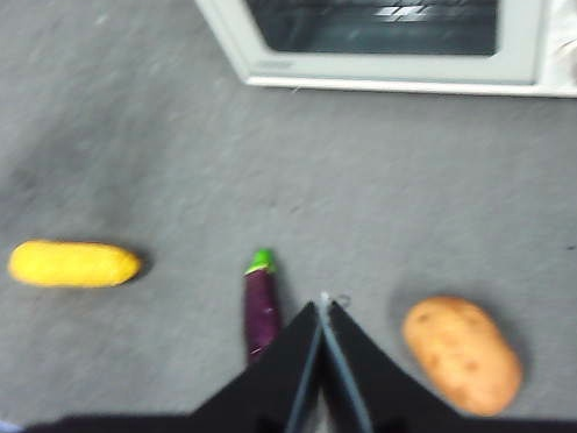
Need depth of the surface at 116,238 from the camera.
Along the camera's viewing axis, the surface at 116,238 is 55.7 cm out.
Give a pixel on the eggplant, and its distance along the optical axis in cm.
259,309, 44.2 cm
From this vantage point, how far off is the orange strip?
I don't see the orange strip anywhere in the frame.
